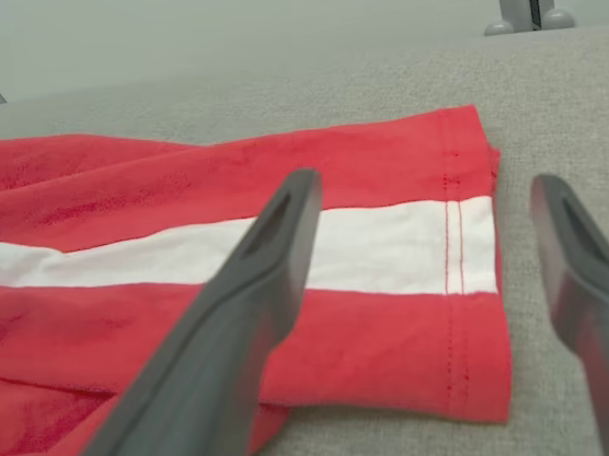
quick check: pixel 418,453 or pixel 353,222 closer to cam?
A. pixel 353,222
B. pixel 418,453

B. pixel 418,453

Say how far pixel 45,72 is from the shorts @ 456,262.
A. 99.8 centimetres
B. 182.6 centimetres
C. 54.5 centimetres

A. 99.8 centimetres

Is pixel 250,319 or the shorts @ 456,262 the nearer one?
A. the shorts @ 456,262
B. pixel 250,319

B. pixel 250,319

What's the distance between pixel 561,381 and pixel 45,240?
A. 19.8 centimetres
B. 113.9 centimetres
C. 35.5 centimetres
D. 63.6 centimetres

A. 19.8 centimetres

Could you estimate how far pixel 561,381 is from the camera?
A. 62.1 centimetres
B. 30.5 centimetres
C. 15.0 centimetres
D. 126.3 centimetres

C. 15.0 centimetres

From this vantage point, how far off is pixel 45,240?
A. 6.3 centimetres
B. 46.3 centimetres
C. 12.2 centimetres
D. 23.8 centimetres

D. 23.8 centimetres

How far is pixel 250,319 away from pixel 563,373?
A. 3.0 centimetres
B. 5.8 centimetres
C. 11.2 centimetres

C. 11.2 centimetres

Report the depth value at pixel 563,373.
A. 15.1 centimetres
B. 22.7 centimetres
C. 10.0 centimetres

A. 15.1 centimetres

